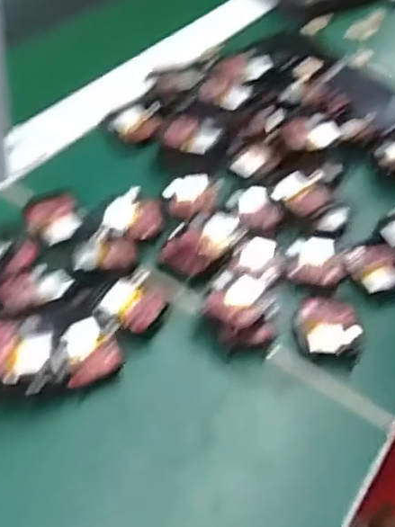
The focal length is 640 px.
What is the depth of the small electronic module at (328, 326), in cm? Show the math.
Edges: (292, 328), (363, 328)
True size ≈ 4.4 cm
Apparent size = 363 − 292 = 71 px
Depth = focal length × true size ÷ apparent size = 640 × 4.4 ÷ 71 = 39.7 cm
